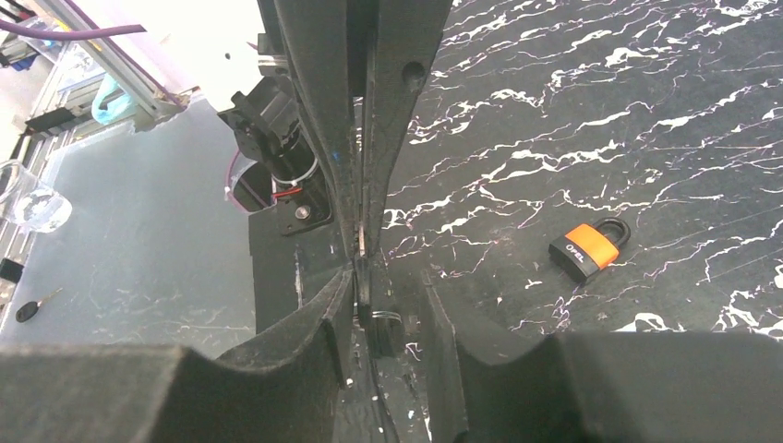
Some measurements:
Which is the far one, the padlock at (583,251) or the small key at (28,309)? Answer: The small key
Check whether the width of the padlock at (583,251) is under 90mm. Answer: Yes
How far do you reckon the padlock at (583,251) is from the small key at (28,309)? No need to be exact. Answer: 703mm
